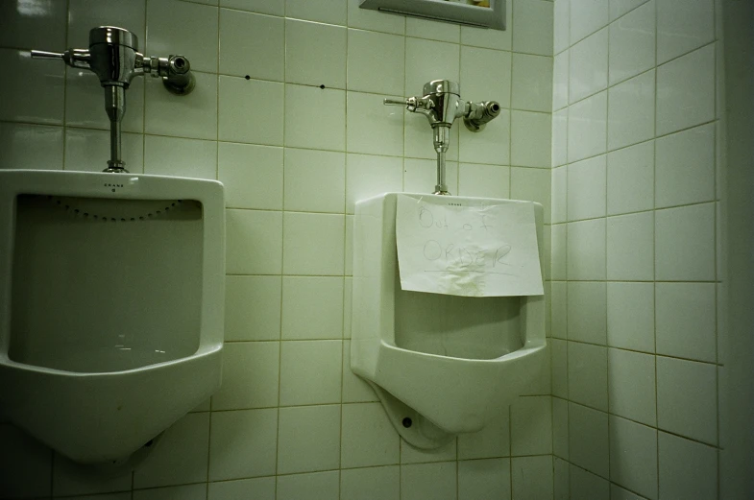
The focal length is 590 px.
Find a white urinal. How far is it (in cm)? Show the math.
Position in the image: (437, 337)
Edge pixels: (356, 204), (495, 416)
Apparent size = sqrt((495 - 356)**2 + (416 - 204)**2) = 254 px
Actual size ~ 46.7 cm
Depth = focal length * actual size / apparent size = 590 * 46.7 / 254 = 108.5 cm
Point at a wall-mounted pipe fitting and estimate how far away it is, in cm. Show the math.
Position in the image: (121, 72)
Edge pixels: (31, 51), (186, 93)
Apparent size = sqrt((186 - 31)**2 + (93 - 51)**2) = 161 px
Actual size ~ 27.8 cm
Depth = focal length * actual size / apparent size = 590 * 27.8 / 161 = 101.9 cm
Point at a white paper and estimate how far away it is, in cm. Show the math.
Position in the image: (467, 249)
Edge pixels: (396, 237), (538, 258)
Apparent size = sqrt((538 - 396)**2 + (258 - 237)**2) = 144 px
Actual size ~ 26.2 cm
Depth = focal length * actual size / apparent size = 590 * 26.2 / 144 = 107.3 cm
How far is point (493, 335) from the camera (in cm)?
114.6
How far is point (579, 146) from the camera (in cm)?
124.5
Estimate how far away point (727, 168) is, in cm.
93.7
